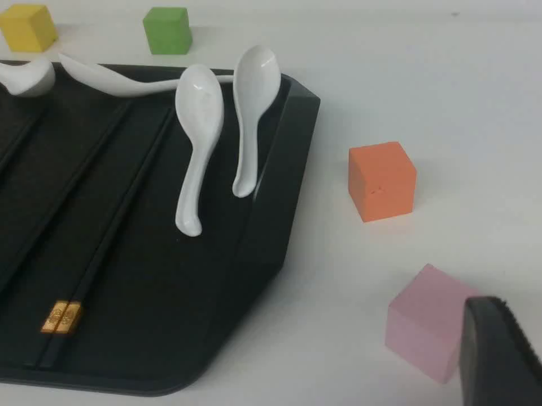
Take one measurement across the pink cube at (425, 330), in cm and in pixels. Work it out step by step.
True span ≈ 4.7 cm
Opposite edges: (408, 362), (455, 278)
Span in pixels = √((455 - 408)² + (362 - 278)²) = 96 px
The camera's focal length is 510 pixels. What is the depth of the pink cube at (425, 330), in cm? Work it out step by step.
Distance from the camera = focal length × true span / span in pixels = 510 × 4.7 / 96 = 25.0 cm
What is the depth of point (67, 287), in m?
0.28
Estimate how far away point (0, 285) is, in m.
0.28
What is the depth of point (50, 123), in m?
0.41
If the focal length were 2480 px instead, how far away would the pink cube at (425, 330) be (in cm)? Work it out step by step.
Distance from the camera = focal length × true span / span in pixels = 2480 × 4.7 / 96 = 121.4 cm
